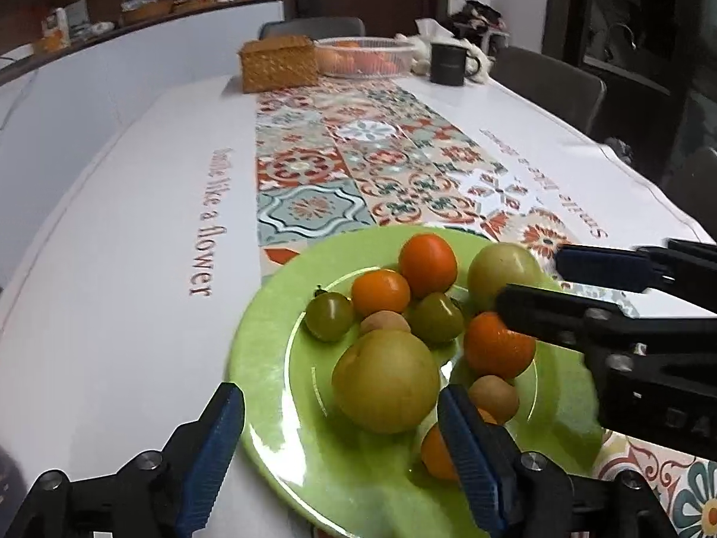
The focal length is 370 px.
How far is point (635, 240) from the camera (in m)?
0.300
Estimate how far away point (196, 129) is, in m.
0.513
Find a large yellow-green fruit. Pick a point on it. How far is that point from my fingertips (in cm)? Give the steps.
Where the fingertips would meet: pixel (340, 391), depth ≈ 13.1 cm
Large yellow-green fruit: pixel (385, 381), depth ≈ 14.8 cm
Ahead = object depth − fingertip depth = 14.8 − 13.1 = 1.7 cm
Right of the fingertips ≈ 1.9 cm
Down from the fingertips ≈ 0.1 cm
Straight-line distance = √(ahead² + right² + down²) = √(1.7² + 1.9² + 0.1²) = 2.6 cm
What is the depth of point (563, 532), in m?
0.051
